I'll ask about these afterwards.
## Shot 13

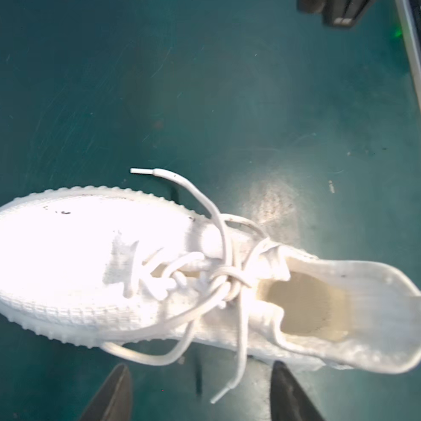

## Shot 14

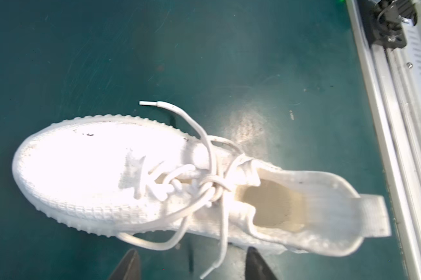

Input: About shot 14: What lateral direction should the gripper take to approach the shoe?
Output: left
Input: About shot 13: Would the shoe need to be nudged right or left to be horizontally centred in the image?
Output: right
